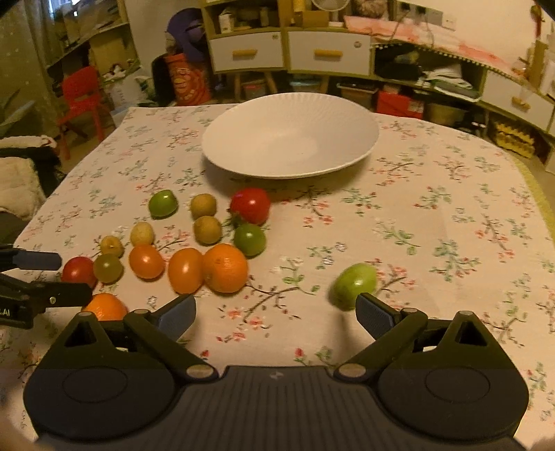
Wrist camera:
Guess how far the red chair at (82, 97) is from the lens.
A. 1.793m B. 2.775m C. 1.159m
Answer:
C
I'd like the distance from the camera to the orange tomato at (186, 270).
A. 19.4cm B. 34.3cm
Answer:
A
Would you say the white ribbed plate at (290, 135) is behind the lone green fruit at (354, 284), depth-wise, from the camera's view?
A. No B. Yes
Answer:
B
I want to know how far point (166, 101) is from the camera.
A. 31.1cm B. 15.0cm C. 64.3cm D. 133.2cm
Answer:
D
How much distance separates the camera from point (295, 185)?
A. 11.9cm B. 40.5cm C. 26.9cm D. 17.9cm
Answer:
C
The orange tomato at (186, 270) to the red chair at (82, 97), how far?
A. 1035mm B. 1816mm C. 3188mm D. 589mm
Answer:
B
